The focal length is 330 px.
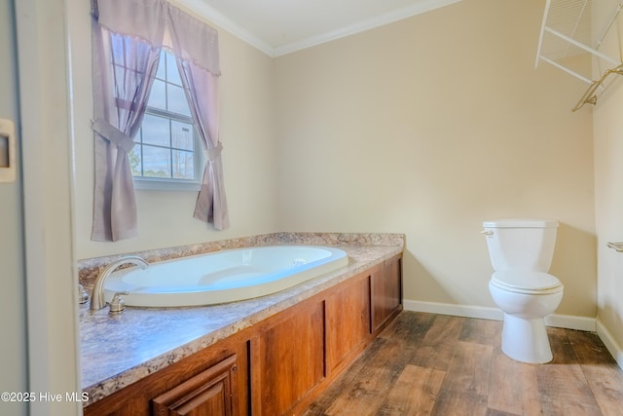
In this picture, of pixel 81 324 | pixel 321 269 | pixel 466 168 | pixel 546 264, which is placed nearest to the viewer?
pixel 81 324

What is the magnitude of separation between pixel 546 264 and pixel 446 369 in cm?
102

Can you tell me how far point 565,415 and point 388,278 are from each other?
4.19 feet

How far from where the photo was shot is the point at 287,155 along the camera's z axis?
11.1 ft

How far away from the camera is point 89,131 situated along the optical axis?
6.11ft

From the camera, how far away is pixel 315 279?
1.67 m

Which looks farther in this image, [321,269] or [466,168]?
[466,168]

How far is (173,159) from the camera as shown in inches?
95.0

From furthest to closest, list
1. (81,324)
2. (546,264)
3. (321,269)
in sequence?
1. (546,264)
2. (321,269)
3. (81,324)

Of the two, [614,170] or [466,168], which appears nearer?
[614,170]

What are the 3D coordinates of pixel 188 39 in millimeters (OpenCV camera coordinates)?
(-918, -1255, 2426)

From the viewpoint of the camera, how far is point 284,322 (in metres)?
1.36

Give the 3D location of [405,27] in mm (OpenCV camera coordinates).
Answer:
(801, -1535, 2773)

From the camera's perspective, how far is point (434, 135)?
2.67 m

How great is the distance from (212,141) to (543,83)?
97.4 inches

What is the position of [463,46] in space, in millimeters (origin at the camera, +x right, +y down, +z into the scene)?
(1197, -1269, 2557)

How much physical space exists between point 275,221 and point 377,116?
144 centimetres

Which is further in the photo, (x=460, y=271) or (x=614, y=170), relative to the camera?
(x=460, y=271)

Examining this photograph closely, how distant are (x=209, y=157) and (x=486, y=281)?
7.73 ft

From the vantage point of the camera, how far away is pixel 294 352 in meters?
1.41

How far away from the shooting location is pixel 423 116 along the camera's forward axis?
8.89ft

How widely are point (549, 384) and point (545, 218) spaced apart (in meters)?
1.16

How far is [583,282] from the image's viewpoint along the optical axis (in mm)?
2236
